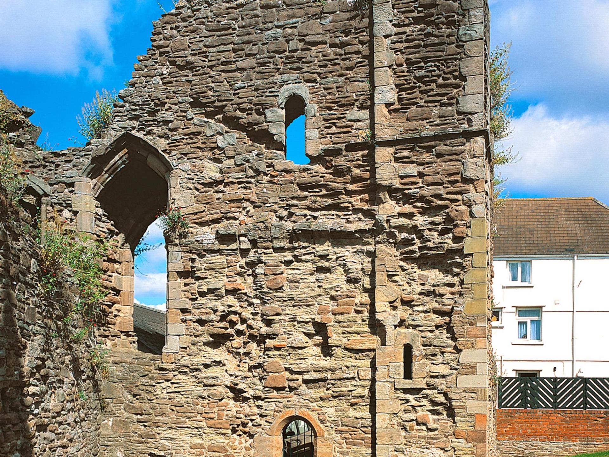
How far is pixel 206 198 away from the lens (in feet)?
32.6

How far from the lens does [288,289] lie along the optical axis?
366 inches

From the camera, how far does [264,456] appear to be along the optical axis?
29.6ft

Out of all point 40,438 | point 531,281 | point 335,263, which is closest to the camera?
point 40,438

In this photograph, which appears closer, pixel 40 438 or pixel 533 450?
pixel 40 438

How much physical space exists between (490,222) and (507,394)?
292 inches

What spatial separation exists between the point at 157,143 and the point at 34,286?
3549 millimetres

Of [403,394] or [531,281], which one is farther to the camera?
[531,281]

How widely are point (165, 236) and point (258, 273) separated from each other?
72.5 inches

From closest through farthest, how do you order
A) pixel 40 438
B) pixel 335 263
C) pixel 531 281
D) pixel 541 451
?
pixel 40 438 < pixel 335 263 < pixel 541 451 < pixel 531 281

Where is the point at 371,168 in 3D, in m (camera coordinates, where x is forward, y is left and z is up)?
(9.18, -1.05, 0.93)

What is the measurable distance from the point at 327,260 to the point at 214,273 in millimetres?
1923

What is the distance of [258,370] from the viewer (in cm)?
923

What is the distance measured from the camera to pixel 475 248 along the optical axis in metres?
8.50

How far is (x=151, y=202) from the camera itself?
11781 mm

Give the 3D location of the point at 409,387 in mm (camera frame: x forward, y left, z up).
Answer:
(8445, -1508, -2295)

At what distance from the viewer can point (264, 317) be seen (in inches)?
367

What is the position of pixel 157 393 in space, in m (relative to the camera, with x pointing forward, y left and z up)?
(9.54, 2.40, -2.69)

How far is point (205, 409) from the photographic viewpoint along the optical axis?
9.32 m

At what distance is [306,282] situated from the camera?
9.25m

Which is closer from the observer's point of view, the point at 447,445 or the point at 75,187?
the point at 447,445

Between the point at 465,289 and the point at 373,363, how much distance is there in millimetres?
1747

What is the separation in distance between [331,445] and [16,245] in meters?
5.19
